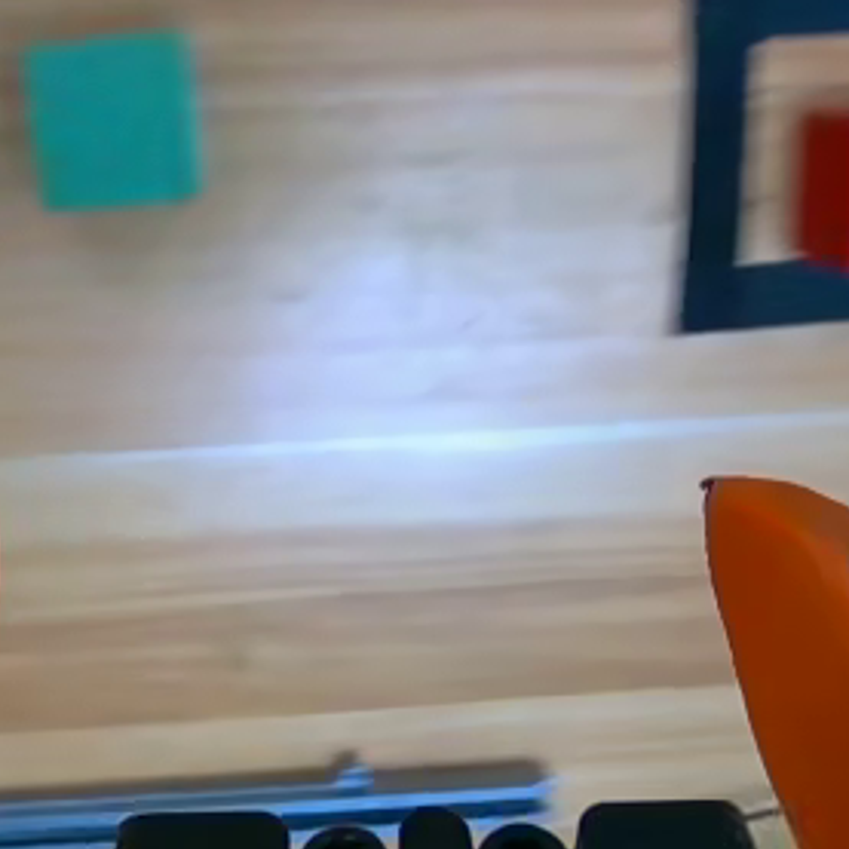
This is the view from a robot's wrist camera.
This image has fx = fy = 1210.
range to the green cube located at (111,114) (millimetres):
295
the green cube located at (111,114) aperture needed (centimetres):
4.3
